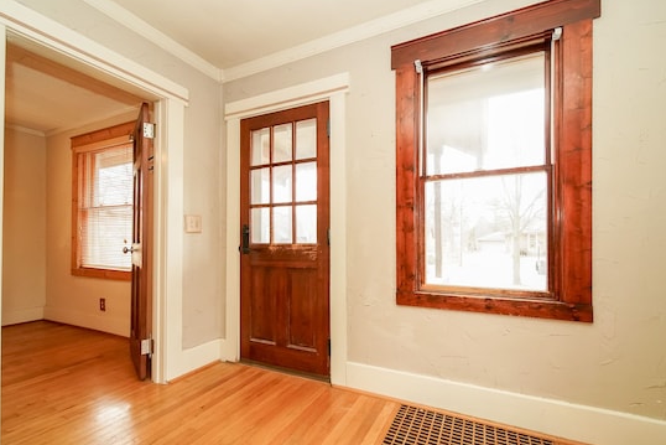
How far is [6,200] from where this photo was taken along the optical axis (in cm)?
403

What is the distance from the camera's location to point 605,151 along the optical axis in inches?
61.1

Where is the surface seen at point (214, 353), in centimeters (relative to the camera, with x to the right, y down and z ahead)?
(-100, 112, 262)

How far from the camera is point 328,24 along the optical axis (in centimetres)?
220

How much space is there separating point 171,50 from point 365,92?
4.90 feet

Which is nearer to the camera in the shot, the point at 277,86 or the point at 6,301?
the point at 277,86

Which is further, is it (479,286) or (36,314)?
(36,314)

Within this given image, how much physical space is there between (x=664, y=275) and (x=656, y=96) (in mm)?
864

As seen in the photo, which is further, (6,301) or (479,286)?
(6,301)

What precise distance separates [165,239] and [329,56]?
1.82 m

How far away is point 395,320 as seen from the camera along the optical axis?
2.02m

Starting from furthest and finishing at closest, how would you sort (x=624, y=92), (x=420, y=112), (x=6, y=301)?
(x=6, y=301), (x=420, y=112), (x=624, y=92)

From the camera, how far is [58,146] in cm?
425

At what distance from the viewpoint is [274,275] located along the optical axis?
8.18 ft

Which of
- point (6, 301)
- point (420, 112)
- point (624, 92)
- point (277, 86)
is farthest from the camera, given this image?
point (6, 301)

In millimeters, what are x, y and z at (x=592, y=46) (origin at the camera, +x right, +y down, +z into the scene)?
(1338, -902, 1592)

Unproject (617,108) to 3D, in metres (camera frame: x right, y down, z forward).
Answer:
(1.43, -0.57, 1.54)

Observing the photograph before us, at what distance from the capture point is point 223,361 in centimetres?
263

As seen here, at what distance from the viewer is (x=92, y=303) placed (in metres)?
3.77

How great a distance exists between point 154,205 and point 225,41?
1.34 m

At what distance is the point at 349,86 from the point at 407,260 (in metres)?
1.29

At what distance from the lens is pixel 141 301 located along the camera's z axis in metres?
2.43

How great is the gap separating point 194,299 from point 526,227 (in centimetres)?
243
